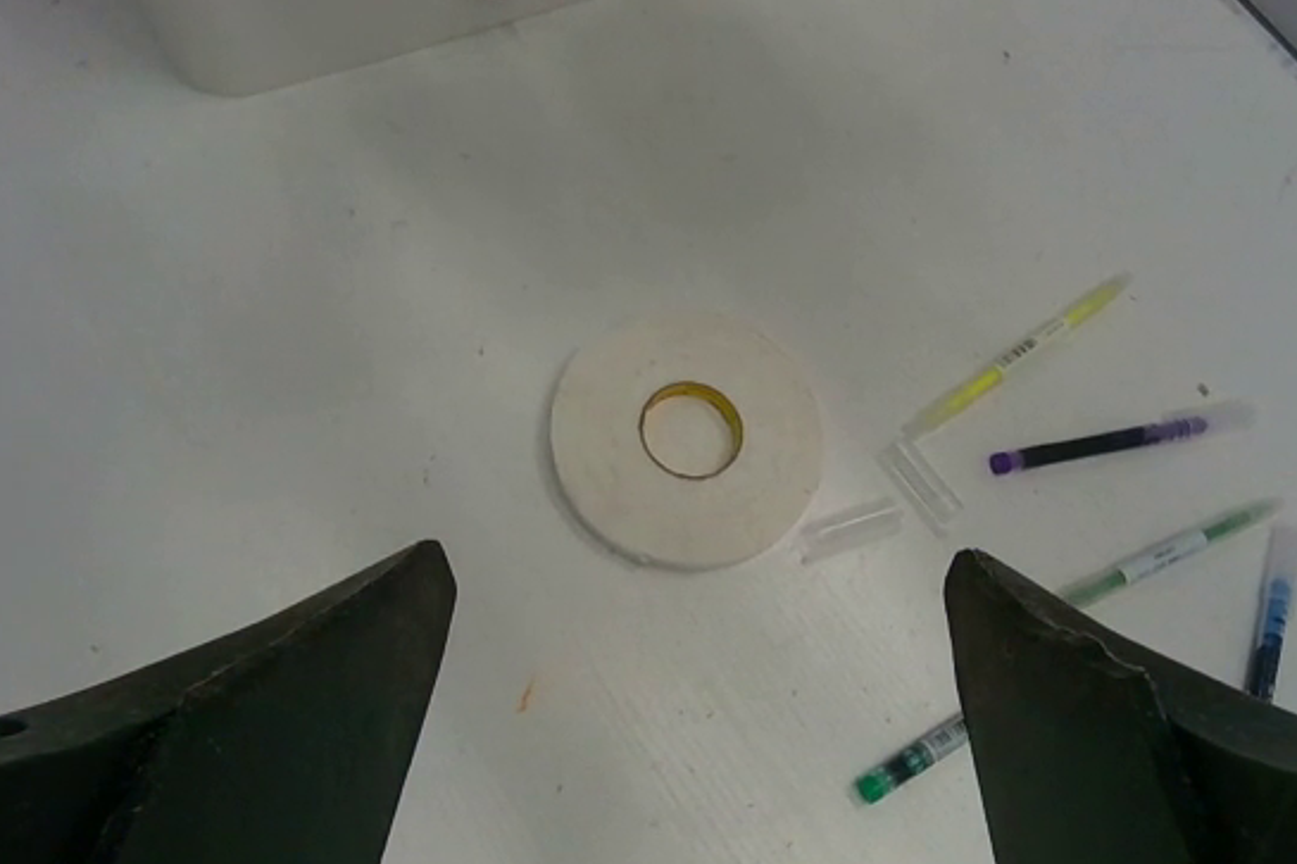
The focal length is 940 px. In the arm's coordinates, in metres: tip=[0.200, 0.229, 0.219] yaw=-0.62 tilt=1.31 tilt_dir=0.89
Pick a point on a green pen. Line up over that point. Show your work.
Green pen: at (1167, 553)
Spot straight below the gripper: (593, 737)
Error right in the picture ≈ 0.245 m
Error up in the picture ≈ 0.087 m
Picture right, in the arm's axes = (cos(yaw), sin(yaw)) = (cos(-0.62), sin(-0.62)) = (0.814, -0.581)
Picture up, in the arm's axes = (-sin(yaw), cos(yaw)) = (0.581, 0.814)
Move = error right × picture right + error up × picture up = 0.245 × (0.814, -0.581) + 0.087 × (0.581, 0.814) = (0.250, -0.072) m
New position = tip + move = (0.200, 0.229) + (0.250, -0.072) = (0.450, 0.157) m
Distance to move = √(0.250² + (-0.072)²) = 0.260 m
Lined up to begin with (within 0.02 m)? 0.260 ≥ 0.02, so no
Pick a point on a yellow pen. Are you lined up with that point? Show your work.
Yellow pen: at (1107, 291)
Spot straight below the gripper: (593, 737)
Error right in the picture ≈ 0.234 m
Error up in the picture ≈ 0.220 m
Picture right, in the arm's axes = (cos(yaw), sin(yaw)) = (cos(-0.62), sin(-0.62)) = (0.814, -0.581)
Picture up, in the arm's axes = (-sin(yaw), cos(yaw)) = (0.581, 0.814)
Move = error right × picture right + error up × picture up = 0.234 × (0.814, -0.581) + 0.220 × (0.581, 0.814) = (0.318, 0.043) m
New position = tip + move = (0.200, 0.229) + (0.318, 0.043) = (0.518, 0.272) m
Distance to move = √(0.318² + 0.043²) = 0.321 m
Lined up (within 0.02 m)? 0.321 ≥ 0.02, so no
